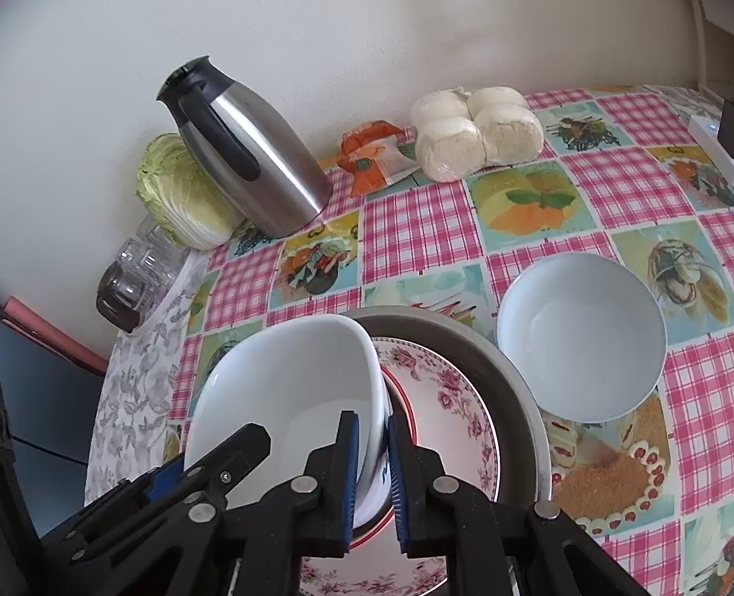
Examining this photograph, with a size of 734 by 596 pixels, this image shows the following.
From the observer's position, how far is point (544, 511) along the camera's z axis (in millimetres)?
59

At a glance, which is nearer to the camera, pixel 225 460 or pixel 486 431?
pixel 225 460

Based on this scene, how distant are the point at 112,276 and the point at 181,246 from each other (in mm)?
182

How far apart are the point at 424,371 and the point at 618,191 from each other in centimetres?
27.7

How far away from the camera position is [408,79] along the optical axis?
1.446 feet

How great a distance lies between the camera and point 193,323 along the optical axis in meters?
0.447

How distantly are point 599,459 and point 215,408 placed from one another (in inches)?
9.72

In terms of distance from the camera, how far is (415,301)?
0.297 m

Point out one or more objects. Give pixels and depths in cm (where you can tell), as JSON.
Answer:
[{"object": "floral plate", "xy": [445, 401], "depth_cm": 19.8}, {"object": "metal dish", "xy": [511, 379], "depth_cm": 16.7}, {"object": "white squarish bowl", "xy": [290, 391], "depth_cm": 17.8}, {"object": "steel thermos", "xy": [247, 149]}, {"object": "power strip", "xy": [721, 153]}, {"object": "round white bowl", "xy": [581, 336], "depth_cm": 18.8}]

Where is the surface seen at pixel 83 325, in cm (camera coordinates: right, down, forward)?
(-119.5, 7.3, 101.2)

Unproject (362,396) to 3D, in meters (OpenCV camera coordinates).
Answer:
(-0.002, 0.051, 0.165)

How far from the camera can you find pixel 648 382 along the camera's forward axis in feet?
0.438

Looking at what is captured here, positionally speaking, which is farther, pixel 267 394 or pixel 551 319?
pixel 551 319

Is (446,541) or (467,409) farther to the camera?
(467,409)

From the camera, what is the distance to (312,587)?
0.143m

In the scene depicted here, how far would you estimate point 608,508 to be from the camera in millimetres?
140

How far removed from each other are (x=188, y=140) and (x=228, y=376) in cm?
33.0

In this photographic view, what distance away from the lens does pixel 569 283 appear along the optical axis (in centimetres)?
19.9
